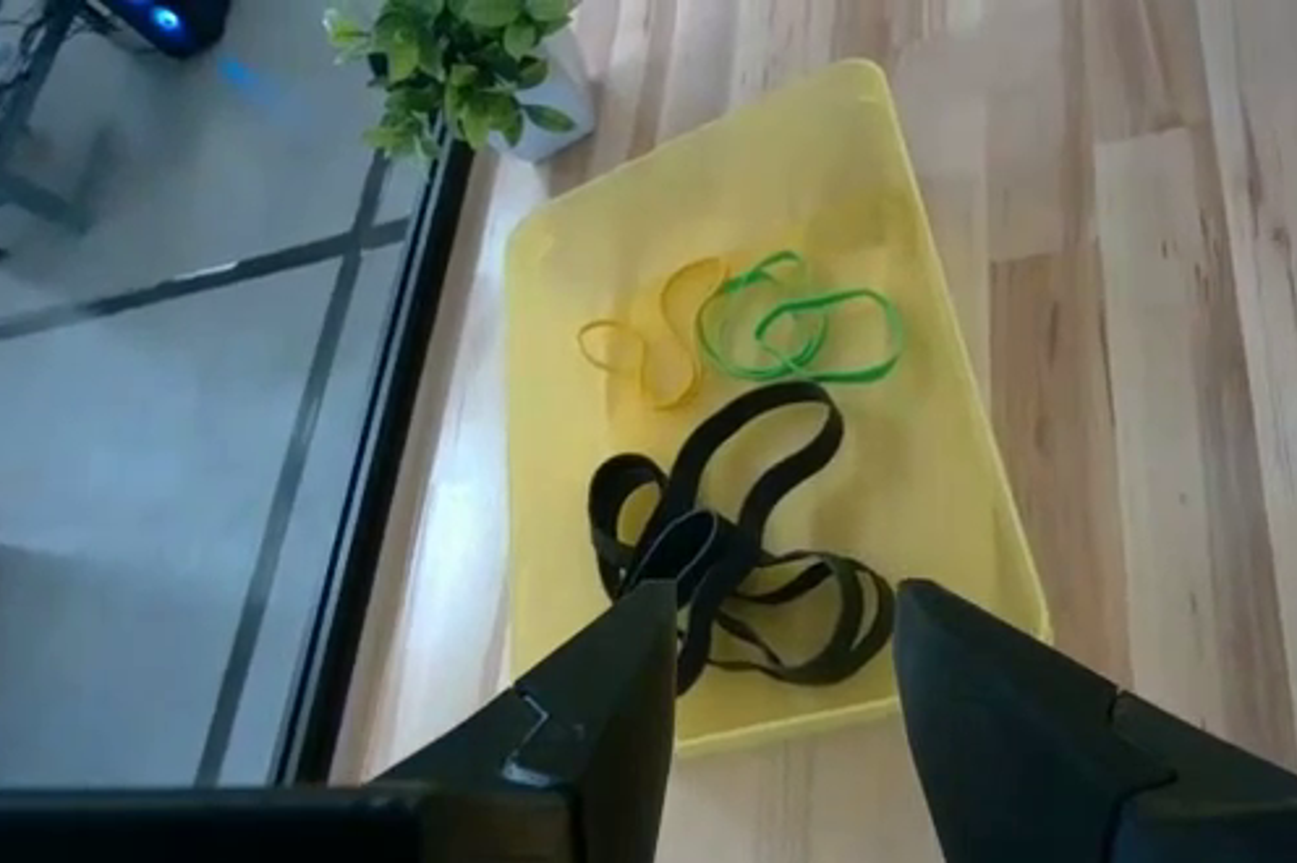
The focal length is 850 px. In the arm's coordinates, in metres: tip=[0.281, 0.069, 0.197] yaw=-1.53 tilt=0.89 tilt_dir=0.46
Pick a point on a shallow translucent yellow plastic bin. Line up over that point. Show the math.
Shallow translucent yellow plastic bin: pixel (785, 179)
Going straight down, the gripper lands at: (1046, 777)
Gap right in the image ≈ -0.069 m
Gap up in the image ≈ 0.263 m
Image right, in the arm's axes = (cos(yaw), sin(yaw)) = (cos(-1.53), sin(-1.53)) = (0.041, -0.999)
Image up, in the arm's axes = (-sin(yaw), cos(yaw)) = (0.999, 0.041)
Move = gap right × image right + gap up × image up = -0.069 × (0.041, -0.999) + 0.263 × (0.999, 0.041) = (0.260, 0.080) m
New position = tip + move = (0.281, 0.069) + (0.260, 0.080) = (0.541, 0.149) m
Length of the move = √(0.260² + 0.080²) = 0.272 m
Lined up to begin with (within 0.02 m)? 0.272 ≥ 0.02, so no
